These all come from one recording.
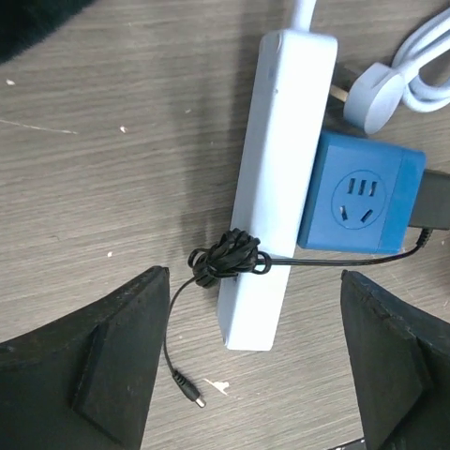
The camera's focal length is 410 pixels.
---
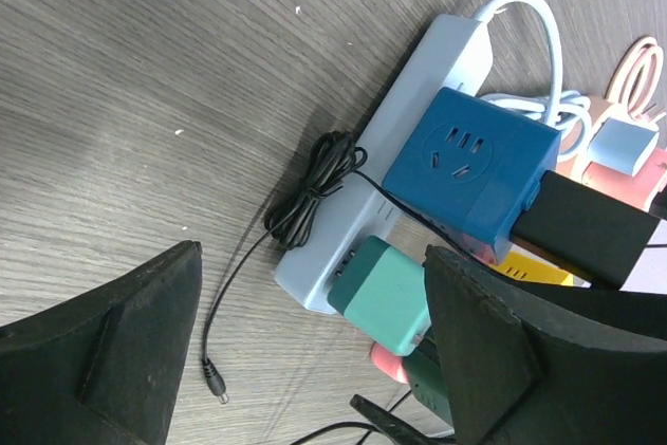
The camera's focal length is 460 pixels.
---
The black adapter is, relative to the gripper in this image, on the right.
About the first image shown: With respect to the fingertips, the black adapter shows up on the right side of the frame.
